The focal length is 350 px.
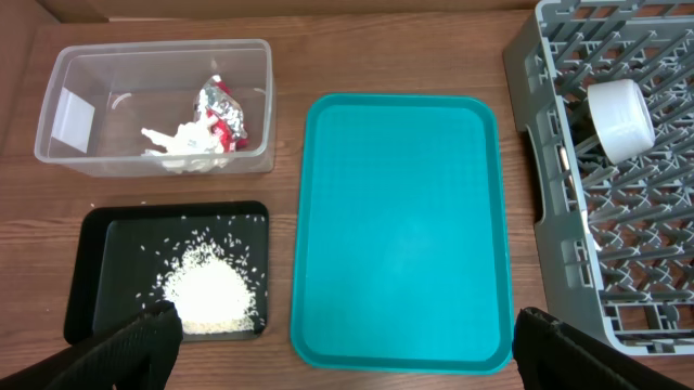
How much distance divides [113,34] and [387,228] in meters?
0.616

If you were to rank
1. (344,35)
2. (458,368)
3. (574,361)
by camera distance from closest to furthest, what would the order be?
1. (574,361)
2. (458,368)
3. (344,35)

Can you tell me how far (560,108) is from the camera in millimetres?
470

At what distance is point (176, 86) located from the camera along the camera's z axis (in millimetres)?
593

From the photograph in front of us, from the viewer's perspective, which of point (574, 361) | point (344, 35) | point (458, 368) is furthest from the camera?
point (344, 35)

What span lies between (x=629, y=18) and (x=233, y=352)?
783 mm

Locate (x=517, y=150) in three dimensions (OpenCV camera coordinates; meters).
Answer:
(0.273, -0.075, 0.565)

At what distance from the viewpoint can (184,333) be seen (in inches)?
19.38

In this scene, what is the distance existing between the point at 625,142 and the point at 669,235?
0.183 m

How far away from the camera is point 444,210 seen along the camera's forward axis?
0.535 metres

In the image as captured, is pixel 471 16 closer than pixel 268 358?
No

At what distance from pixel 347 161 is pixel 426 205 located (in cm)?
14.0

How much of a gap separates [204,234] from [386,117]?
341 millimetres

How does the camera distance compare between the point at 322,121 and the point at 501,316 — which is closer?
the point at 501,316

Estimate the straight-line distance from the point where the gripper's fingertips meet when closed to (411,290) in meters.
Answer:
0.430

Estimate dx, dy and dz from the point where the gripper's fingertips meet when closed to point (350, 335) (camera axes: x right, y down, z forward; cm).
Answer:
(0.4, 15.9, 39.3)

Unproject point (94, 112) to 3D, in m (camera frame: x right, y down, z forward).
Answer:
(-0.414, -0.138, 0.570)

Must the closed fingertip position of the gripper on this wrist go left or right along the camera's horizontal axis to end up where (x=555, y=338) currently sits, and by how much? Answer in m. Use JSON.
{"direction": "right", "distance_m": 0.047}

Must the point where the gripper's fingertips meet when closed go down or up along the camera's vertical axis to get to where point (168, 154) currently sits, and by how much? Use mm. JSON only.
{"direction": "up", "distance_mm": 90}

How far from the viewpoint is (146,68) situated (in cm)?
55.3

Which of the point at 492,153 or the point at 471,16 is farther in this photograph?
the point at 471,16

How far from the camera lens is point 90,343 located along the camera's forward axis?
0.067 meters

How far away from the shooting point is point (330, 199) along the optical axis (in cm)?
54.3

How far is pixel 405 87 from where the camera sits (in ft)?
1.971

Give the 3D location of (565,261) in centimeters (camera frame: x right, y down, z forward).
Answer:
(28.7, 8.6, 46.2)

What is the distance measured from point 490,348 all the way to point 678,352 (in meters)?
0.198

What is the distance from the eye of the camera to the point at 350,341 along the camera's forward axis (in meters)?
0.486
